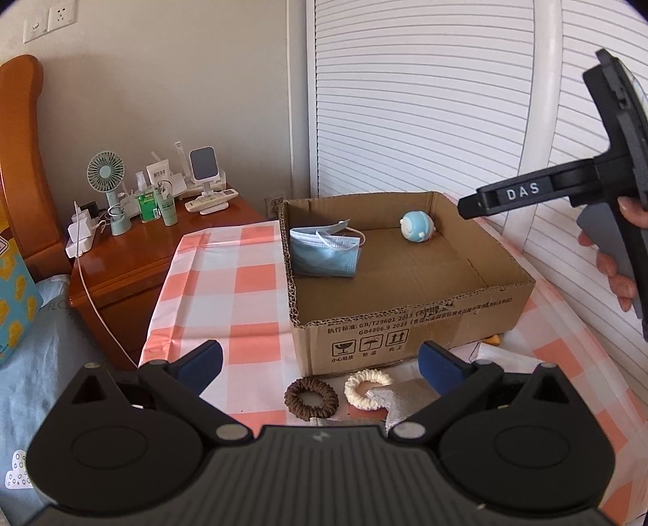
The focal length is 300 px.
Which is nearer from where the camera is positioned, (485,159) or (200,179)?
(485,159)

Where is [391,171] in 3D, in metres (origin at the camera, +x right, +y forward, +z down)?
(0.188, 0.748, -0.264)

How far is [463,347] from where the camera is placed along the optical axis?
0.970 feet

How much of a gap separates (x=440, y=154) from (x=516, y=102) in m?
0.225

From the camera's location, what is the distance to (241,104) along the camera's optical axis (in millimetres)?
844

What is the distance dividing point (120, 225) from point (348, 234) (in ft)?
1.867

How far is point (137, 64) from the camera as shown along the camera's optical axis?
0.586 metres

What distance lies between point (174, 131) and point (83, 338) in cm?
64.1

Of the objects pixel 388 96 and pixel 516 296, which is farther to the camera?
pixel 388 96

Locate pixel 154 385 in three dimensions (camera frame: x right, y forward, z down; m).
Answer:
(-0.049, 0.075, 0.033)

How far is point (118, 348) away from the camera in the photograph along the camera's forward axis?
0.553 meters

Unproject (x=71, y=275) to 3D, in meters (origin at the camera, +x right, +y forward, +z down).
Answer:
(-0.554, 0.504, 0.008)

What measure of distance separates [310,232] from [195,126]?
715mm

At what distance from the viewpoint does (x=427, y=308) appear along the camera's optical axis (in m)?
0.242

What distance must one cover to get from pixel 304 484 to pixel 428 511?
0.022 meters

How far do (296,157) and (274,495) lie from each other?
43.35 inches

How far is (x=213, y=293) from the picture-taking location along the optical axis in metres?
0.376

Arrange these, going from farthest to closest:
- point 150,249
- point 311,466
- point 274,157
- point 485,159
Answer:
point 274,157 → point 150,249 → point 485,159 → point 311,466

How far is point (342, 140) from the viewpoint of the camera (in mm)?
872

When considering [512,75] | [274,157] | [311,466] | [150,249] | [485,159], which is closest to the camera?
[311,466]

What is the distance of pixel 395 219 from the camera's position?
47.0 cm

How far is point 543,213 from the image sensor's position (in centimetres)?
40.8

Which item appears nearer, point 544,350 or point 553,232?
point 544,350
